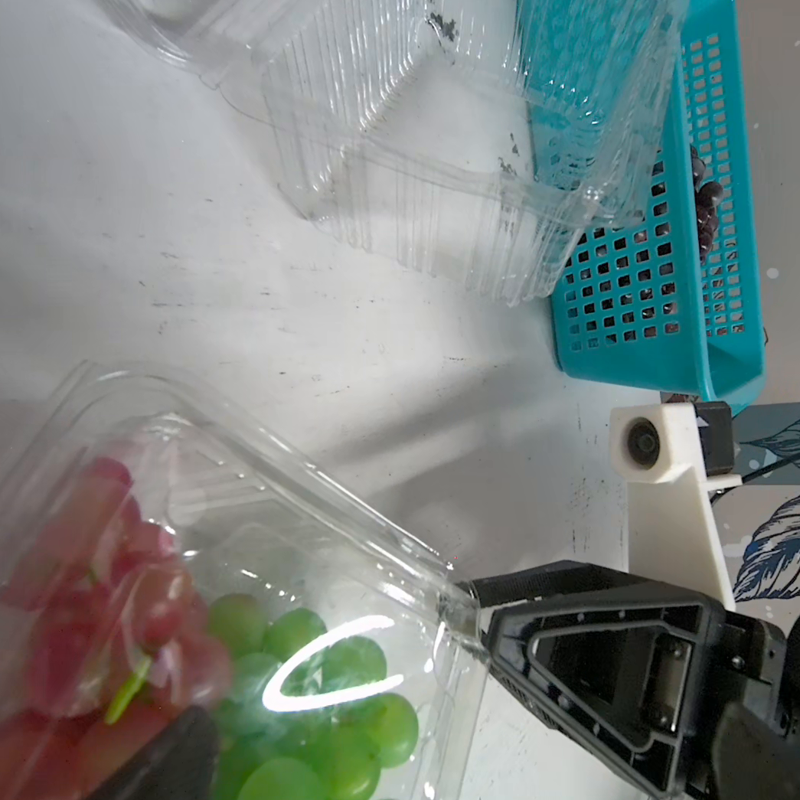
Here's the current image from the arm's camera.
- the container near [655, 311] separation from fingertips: 27 cm
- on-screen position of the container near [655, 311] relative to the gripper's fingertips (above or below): above
